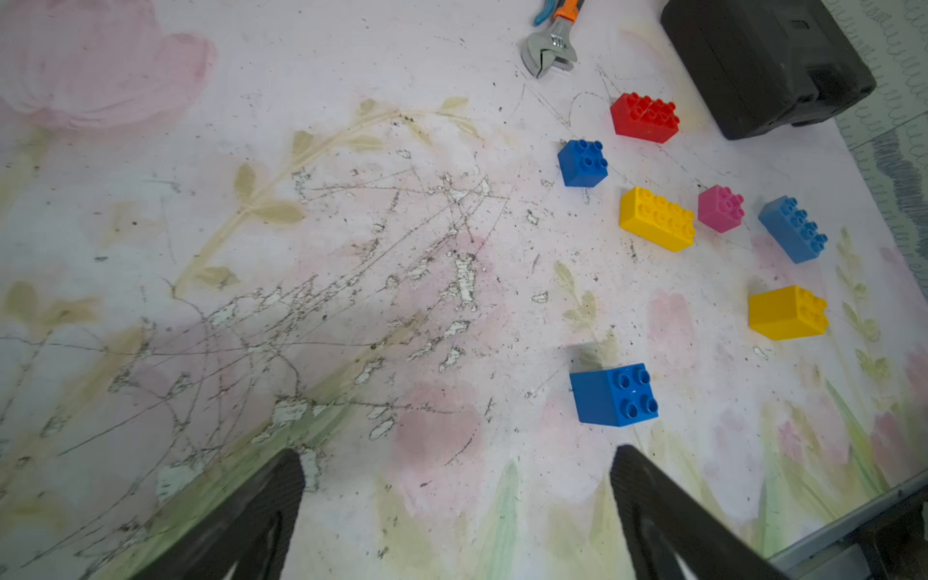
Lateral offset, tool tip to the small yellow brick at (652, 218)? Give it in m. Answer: About 0.170 metres to the right, I think.
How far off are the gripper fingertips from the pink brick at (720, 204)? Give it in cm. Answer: roughly 35.9 centimetres
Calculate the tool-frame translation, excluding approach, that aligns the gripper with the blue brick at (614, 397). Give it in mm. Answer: You'd move 96 millimetres to the right and 61 millimetres down.
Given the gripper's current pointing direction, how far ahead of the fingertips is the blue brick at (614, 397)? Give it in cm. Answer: Looks like 8.6 centimetres.
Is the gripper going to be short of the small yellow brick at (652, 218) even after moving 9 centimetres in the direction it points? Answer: Yes
